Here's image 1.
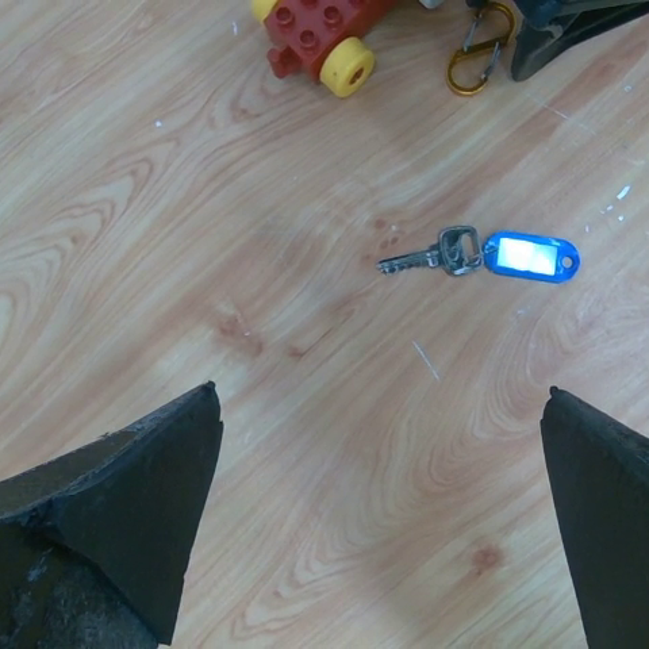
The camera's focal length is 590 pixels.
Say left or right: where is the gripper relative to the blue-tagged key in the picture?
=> left
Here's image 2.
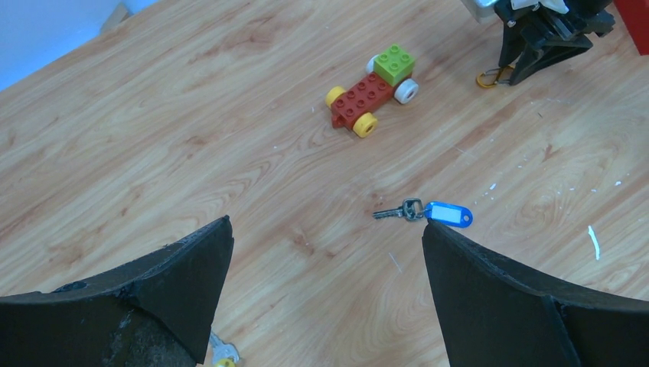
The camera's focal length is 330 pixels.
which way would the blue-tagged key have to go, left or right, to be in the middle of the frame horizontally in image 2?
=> left
